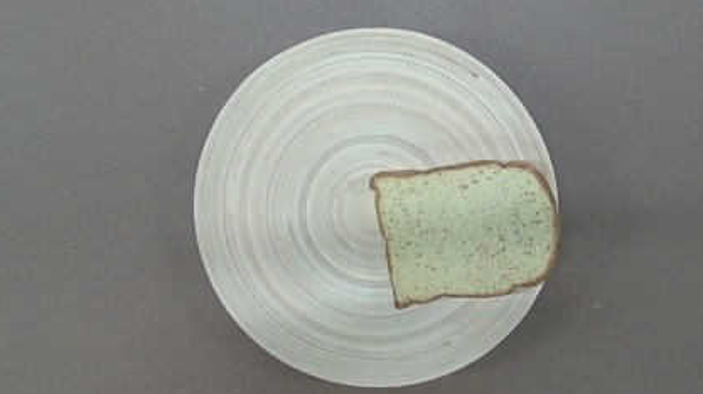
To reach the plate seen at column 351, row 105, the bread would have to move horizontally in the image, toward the left.
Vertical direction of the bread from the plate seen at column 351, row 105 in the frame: down
